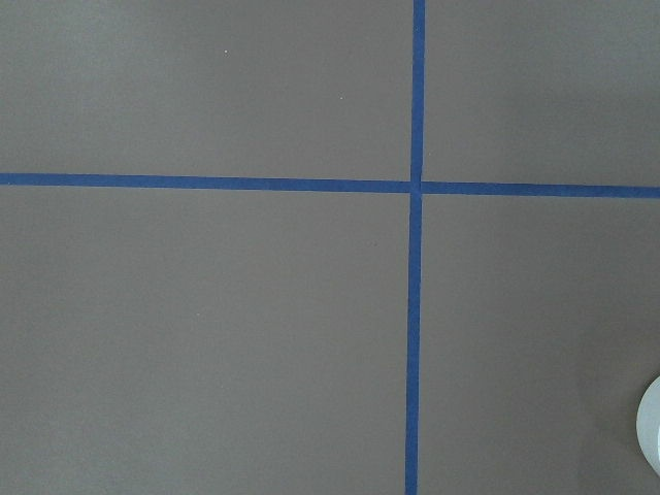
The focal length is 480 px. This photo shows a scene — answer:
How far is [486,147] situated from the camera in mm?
391

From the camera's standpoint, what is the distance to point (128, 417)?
1.268 ft

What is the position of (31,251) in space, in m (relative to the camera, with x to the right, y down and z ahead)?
(-0.244, 0.001, 0.391)

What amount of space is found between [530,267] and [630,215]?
92mm

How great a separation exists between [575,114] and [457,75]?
102mm

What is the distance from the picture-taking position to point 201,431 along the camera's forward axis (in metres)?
0.386

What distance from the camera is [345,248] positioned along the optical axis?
0.389 m

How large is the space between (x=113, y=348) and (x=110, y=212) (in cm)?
11.0

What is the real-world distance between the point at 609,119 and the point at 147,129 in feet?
1.242

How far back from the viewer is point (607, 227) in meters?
0.388

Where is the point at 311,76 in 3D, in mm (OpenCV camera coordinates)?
(-15, -142, 393)

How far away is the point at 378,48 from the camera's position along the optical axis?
1.291 ft

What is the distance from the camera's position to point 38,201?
1.286 feet

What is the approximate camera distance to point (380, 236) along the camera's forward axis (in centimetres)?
39.0

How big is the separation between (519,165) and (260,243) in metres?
0.221

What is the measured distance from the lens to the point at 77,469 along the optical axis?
38.6 centimetres

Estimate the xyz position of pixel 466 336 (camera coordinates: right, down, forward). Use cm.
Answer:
(11.1, 7.1, 38.7)

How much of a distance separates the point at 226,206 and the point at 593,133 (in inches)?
12.04
